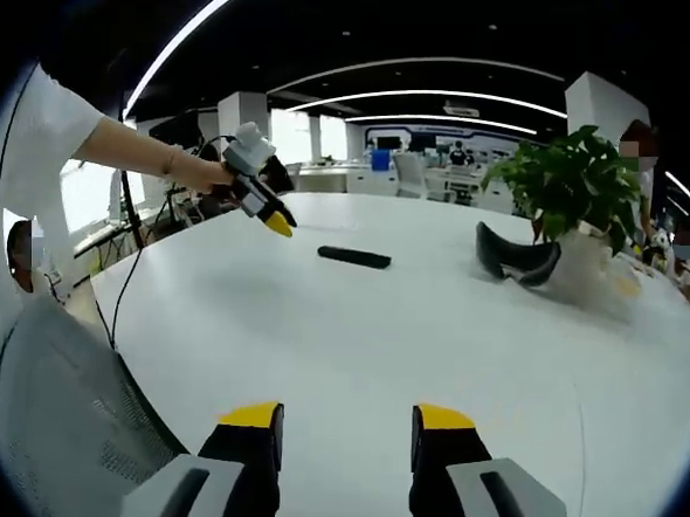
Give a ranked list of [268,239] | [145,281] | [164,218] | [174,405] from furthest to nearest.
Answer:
[164,218] → [268,239] → [145,281] → [174,405]

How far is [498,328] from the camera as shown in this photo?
0.265 metres

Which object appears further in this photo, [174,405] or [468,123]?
[468,123]

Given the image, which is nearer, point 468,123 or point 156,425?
point 156,425

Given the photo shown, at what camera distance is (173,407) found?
0.168m

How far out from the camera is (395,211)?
2.807 ft

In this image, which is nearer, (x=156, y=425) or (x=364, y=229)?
(x=156, y=425)

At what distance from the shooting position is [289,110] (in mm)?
4788

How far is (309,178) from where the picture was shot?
3169 millimetres

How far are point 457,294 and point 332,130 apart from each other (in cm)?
608.6

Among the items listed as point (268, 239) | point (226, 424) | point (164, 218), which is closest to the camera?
point (226, 424)

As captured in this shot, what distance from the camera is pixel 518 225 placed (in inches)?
29.27

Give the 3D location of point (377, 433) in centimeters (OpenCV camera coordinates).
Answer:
(2.6, 13.9, 16.0)

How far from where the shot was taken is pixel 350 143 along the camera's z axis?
5660 mm

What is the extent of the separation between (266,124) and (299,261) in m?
4.075

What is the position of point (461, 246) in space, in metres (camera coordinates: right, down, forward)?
(0.272, -0.034, 0.532)

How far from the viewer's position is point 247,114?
3207 mm

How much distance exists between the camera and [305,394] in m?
0.200

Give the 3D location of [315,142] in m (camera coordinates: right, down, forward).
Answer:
(-0.713, -2.846, 5.479)

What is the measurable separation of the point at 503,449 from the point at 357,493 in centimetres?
12.3

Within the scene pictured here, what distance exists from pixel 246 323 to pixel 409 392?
0.734 ft

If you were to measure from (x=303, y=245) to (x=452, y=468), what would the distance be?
54.2 cm

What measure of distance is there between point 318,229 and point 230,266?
27.1 centimetres
